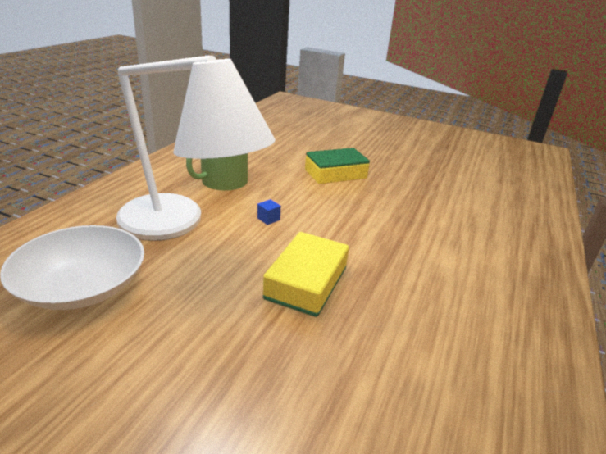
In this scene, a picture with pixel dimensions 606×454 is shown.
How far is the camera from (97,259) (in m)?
0.601

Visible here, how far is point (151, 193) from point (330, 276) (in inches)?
12.18

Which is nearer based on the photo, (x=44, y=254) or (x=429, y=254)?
(x=44, y=254)

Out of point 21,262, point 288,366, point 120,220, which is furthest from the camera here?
point 120,220

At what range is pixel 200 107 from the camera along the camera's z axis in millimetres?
472

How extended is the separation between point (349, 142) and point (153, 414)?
0.769 meters

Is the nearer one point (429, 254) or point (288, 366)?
point (288, 366)

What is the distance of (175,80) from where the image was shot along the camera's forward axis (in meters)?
2.685

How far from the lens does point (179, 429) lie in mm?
410

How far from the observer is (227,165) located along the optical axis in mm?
781

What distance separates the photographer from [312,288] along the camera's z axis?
532 millimetres

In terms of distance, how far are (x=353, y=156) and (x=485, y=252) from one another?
310 mm

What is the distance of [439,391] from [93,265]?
1.463 ft

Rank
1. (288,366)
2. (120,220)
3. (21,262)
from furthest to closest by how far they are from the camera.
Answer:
(120,220), (21,262), (288,366)

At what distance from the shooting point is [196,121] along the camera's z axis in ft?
1.554

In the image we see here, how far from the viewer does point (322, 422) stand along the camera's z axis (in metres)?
0.427

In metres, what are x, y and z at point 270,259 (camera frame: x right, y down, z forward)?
(-0.046, 0.045, 0.640)

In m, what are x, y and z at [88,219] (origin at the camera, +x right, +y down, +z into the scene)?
(-0.325, -0.012, 0.695)

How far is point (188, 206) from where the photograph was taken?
2.344 ft

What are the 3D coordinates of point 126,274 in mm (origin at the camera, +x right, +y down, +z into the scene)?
(-220, 59, 572)

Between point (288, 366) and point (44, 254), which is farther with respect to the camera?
point (44, 254)

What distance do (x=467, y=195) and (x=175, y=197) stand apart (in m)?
0.527

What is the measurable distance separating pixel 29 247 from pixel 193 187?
0.976ft
